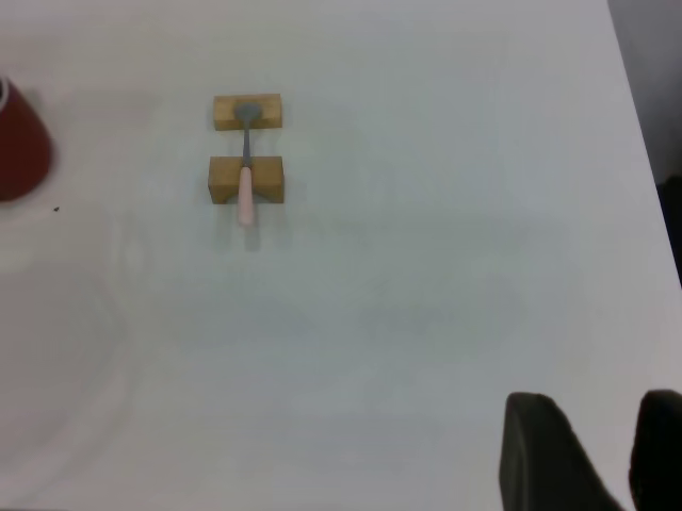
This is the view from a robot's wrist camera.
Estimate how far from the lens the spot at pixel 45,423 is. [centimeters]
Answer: The distance between the lens and the spot at pixel 45,423 is 45.9 cm.
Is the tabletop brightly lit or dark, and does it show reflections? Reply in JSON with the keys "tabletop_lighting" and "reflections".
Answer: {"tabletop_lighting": "bright", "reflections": true}
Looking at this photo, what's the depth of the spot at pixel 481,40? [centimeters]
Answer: From the lens, the spot at pixel 481,40 is about 64.9 cm away.
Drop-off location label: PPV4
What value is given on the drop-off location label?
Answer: The drop-off location label gives PPV4.
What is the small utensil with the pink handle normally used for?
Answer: It is normally used for scooping, stirring or eating food.
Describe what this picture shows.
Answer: A small grey utensil with a pink handle rests across two wooden blocks on a pale, shiny table, with part of a dark red container at the left edge and black gripper fingers at the lower right.
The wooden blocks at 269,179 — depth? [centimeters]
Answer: From the viewpoint of this photo, the wooden blocks at 269,179 is 53.8 cm away.
